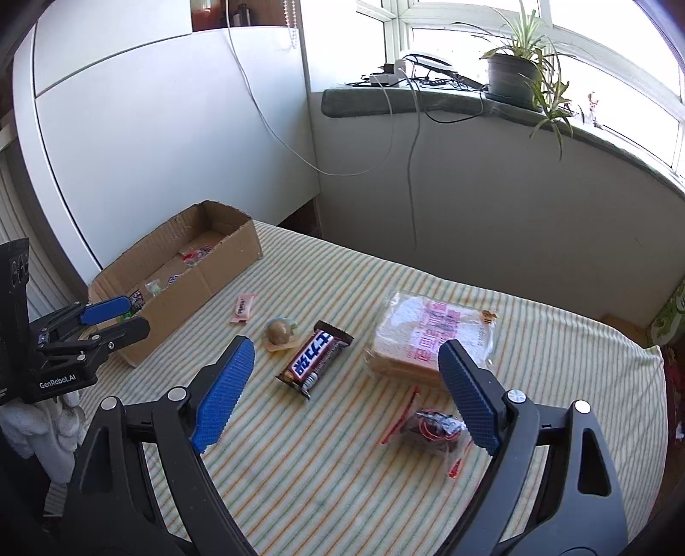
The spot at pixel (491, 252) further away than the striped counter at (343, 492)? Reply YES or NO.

YES.

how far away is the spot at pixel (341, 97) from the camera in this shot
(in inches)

21.8

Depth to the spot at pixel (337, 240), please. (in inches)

34.4

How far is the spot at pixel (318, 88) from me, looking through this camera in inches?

23.8

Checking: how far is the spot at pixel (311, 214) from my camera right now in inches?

33.5

